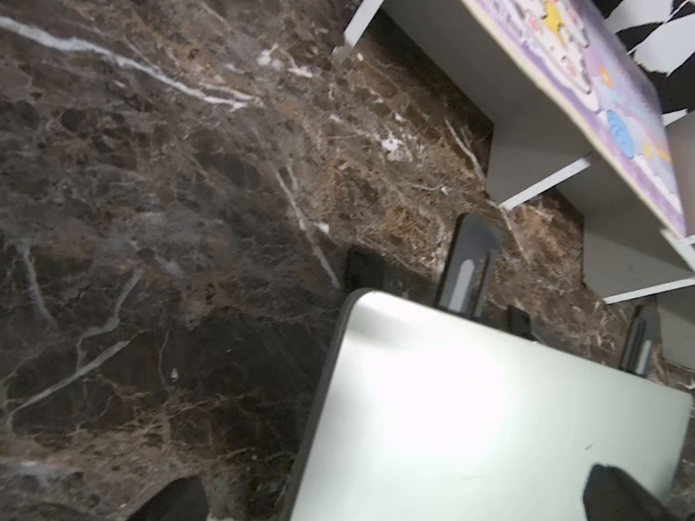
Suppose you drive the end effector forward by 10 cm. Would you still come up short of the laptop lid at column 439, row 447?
no

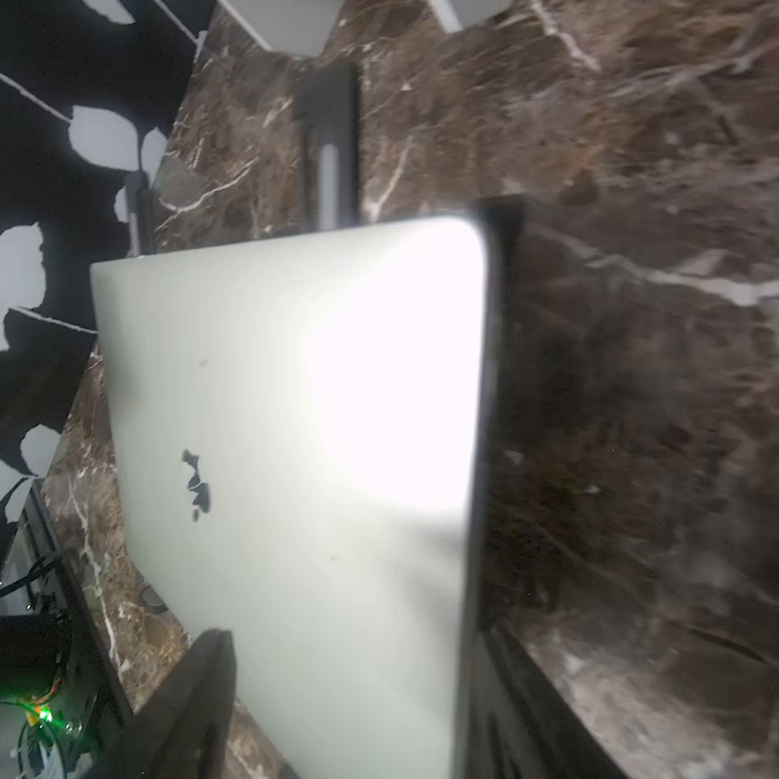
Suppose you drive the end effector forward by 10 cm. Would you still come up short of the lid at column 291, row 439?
no

